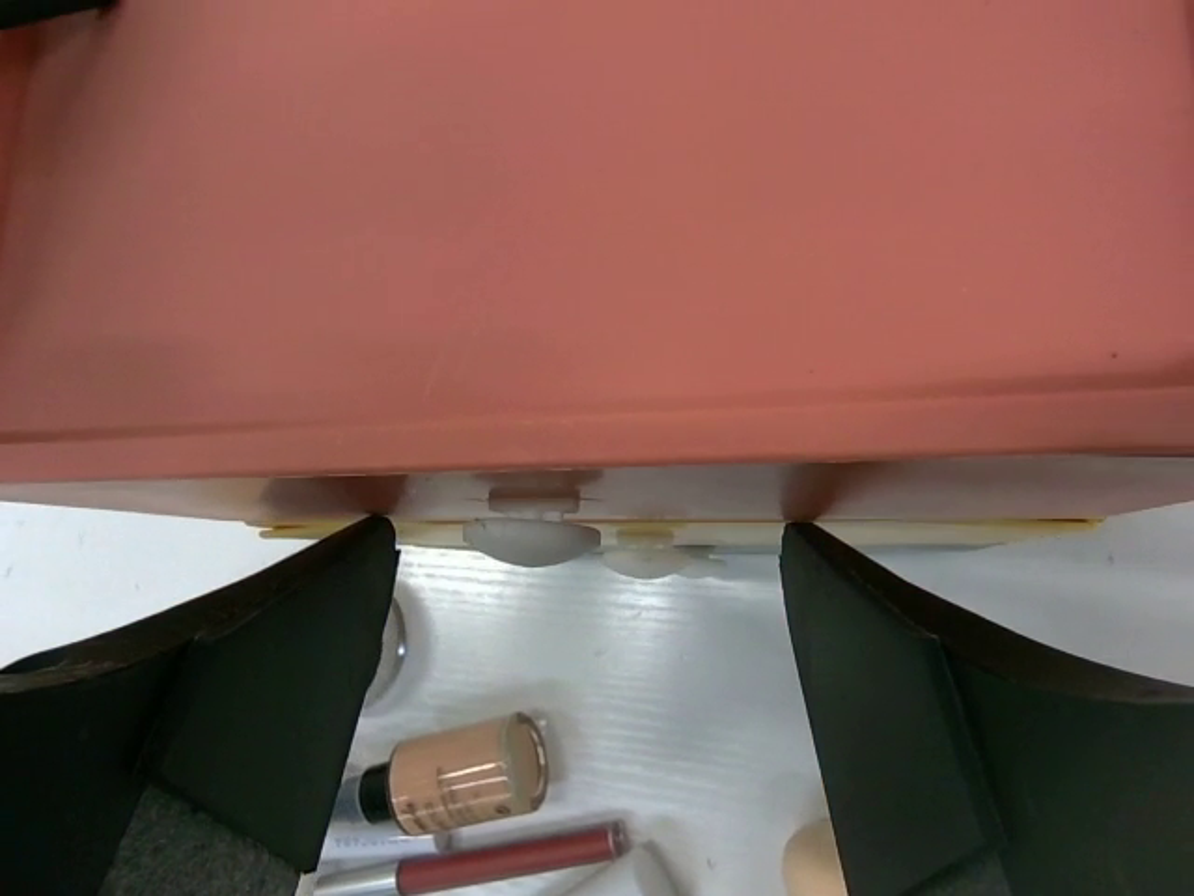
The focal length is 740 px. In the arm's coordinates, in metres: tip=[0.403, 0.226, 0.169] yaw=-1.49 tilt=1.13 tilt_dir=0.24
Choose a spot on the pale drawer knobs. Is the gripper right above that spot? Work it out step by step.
Pale drawer knobs: pixel (532, 538)
Where the gripper would land: (584, 536)
Offset right in the picture: about -0.011 m
Offset up in the picture: about 0.000 m
Picture right, in the arm's axes = (cos(yaw), sin(yaw)) = (cos(-1.49), sin(-1.49)) = (0.081, -0.997)
Picture up, in the arm's axes = (-sin(yaw), cos(yaw)) = (0.997, 0.081)
Move = offset right * picture right + offset up * picture up = -0.011 * (0.081, -0.997) + 0.000 * (0.997, 0.081) = (-0.001, 0.011) m
New position = tip + move = (0.403, 0.226) + (-0.001, 0.011) = (0.402, 0.237) m
Length of the move = sqrt((-0.001)^2 + 0.011^2) = 0.011 m
Lined up (within 0.02 m)? 0.011 < 0.02, so yes
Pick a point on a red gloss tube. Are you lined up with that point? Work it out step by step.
Red gloss tube: pixel (504, 857)
Where the gripper would land: (584, 536)
Offset right in the picture: about -0.084 m
Offset up in the picture: about -0.107 m
Picture right, in the arm's axes = (cos(yaw), sin(yaw)) = (cos(-1.49), sin(-1.49)) = (0.081, -0.997)
Picture up, in the arm's axes = (-sin(yaw), cos(yaw)) = (0.997, 0.081)
Move = offset right * picture right + offset up * picture up = -0.084 * (0.081, -0.997) + (-0.107) * (0.997, 0.081) = (-0.113, 0.075) m
New position = tip + move = (0.403, 0.226) + (-0.113, 0.075) = (0.290, 0.301) m
Length of the move = sqrt((-0.113)^2 + 0.075^2) = 0.136 m
Lined up (within 0.02 m)? 0.136 >= 0.02, so no
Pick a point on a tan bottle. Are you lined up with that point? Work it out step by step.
Tan bottle: pixel (458, 770)
Where the gripper would land: (584, 536)
Offset right in the picture: about -0.092 m
Offset up in the picture: about -0.071 m
Picture right, in the arm's axes = (cos(yaw), sin(yaw)) = (cos(-1.49), sin(-1.49)) = (0.081, -0.997)
Picture up, in the arm's axes = (-sin(yaw), cos(yaw)) = (0.997, 0.081)
Move = offset right * picture right + offset up * picture up = -0.092 * (0.081, -0.997) + (-0.071) * (0.997, 0.081) = (-0.078, 0.086) m
New position = tip + move = (0.403, 0.226) + (-0.078, 0.086) = (0.325, 0.312) m
Length of the move = sqrt((-0.078)^2 + 0.086^2) = 0.116 m
Lined up (within 0.02 m)? 0.116 >= 0.02, so no
